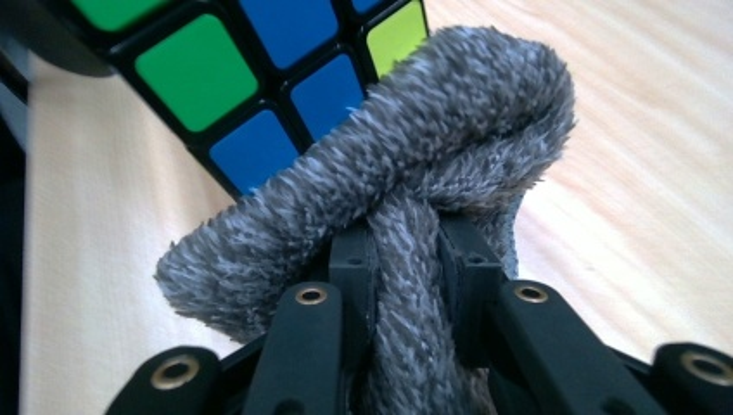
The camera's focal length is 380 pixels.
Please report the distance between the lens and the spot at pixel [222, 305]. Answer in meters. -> About 0.081 m
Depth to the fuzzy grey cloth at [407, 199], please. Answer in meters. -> About 0.086 m
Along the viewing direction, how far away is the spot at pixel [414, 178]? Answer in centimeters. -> About 8.8 cm
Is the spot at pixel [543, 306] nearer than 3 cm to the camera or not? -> No
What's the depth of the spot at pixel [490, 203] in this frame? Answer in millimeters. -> About 93 mm
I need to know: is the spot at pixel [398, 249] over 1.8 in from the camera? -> Yes
